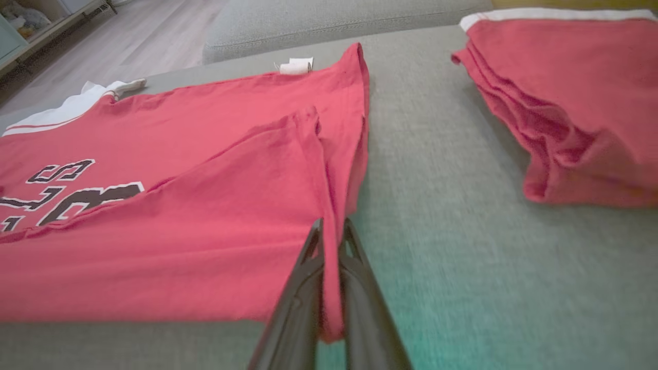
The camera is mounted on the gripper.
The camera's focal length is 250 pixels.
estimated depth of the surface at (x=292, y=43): 43.7 centimetres
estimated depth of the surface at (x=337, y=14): 42.1 centimetres
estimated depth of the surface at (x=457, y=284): 11.9 centimetres
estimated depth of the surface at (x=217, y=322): 12.6 centimetres
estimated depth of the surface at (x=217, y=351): 11.8 centimetres
